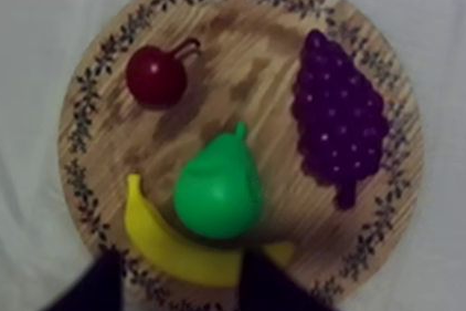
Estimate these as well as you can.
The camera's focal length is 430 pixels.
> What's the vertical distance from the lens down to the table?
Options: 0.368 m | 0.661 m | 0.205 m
0.368 m
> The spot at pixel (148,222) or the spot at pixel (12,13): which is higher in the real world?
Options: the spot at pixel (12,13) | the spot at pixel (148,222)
the spot at pixel (148,222)
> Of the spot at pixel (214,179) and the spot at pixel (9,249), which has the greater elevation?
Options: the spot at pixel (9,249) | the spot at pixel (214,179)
the spot at pixel (214,179)
